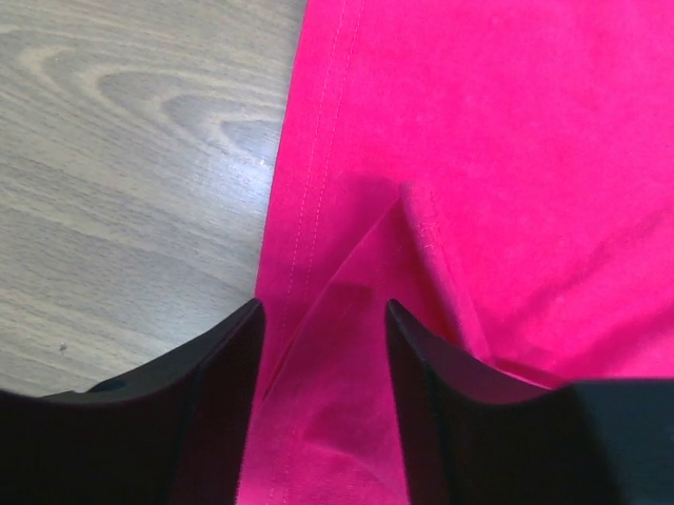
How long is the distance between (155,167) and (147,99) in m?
0.026

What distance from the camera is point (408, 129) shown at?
161 millimetres

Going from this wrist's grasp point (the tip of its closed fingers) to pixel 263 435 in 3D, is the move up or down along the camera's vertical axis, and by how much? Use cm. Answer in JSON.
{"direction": "down", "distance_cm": 5.3}

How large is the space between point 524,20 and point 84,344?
0.217 m

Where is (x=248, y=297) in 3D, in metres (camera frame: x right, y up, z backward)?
(-0.037, -0.016, -0.166)

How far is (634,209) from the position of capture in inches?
6.51

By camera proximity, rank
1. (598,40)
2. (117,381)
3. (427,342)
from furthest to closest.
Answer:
(598,40), (427,342), (117,381)

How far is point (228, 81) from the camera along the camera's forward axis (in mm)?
158

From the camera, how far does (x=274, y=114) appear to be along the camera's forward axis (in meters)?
0.160

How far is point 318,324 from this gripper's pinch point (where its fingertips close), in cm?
1.5

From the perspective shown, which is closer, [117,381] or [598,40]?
[117,381]

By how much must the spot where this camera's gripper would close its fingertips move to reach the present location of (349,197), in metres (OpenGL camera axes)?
(0.010, 0.042, -0.013)

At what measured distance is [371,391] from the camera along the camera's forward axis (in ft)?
0.538

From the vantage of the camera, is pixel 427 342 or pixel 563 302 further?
pixel 563 302

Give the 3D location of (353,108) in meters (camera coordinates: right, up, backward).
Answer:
(0.005, 0.058, -0.160)

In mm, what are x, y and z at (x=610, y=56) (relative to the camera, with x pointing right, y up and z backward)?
(106, 79, -160)

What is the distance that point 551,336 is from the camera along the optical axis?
0.169 m

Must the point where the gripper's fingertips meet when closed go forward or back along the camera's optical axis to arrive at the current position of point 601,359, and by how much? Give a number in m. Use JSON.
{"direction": "forward", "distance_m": 0.022}

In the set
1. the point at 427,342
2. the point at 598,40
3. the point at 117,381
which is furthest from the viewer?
the point at 598,40

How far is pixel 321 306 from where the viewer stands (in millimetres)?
161

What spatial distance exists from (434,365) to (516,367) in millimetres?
103

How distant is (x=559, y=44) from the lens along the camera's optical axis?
6.29 inches

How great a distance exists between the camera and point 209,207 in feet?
0.534

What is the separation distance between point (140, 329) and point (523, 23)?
0.194 m

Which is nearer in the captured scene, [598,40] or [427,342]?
[427,342]

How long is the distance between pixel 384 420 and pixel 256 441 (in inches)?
2.07

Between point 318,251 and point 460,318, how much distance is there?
5.9 centimetres
